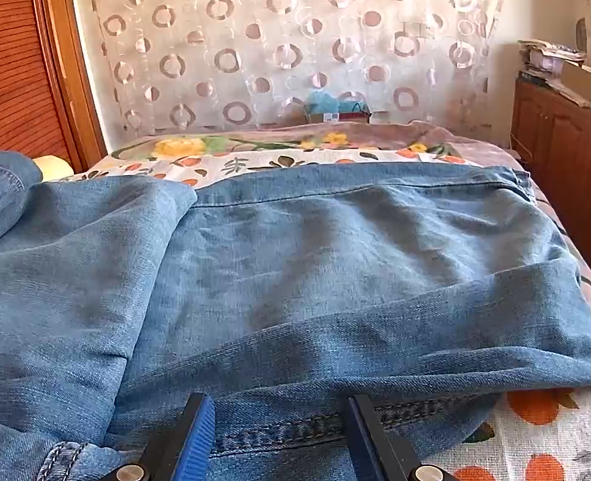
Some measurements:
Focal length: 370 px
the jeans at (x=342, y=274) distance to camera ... 17.3 cm.
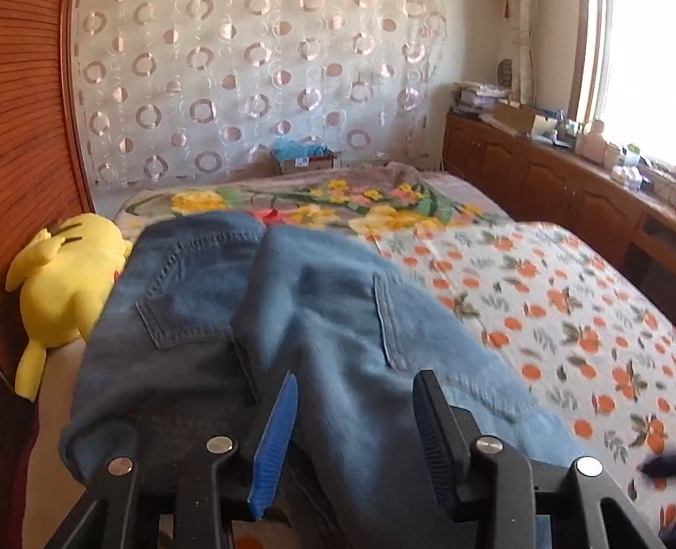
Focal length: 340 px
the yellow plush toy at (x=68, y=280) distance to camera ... 45.3 cm.
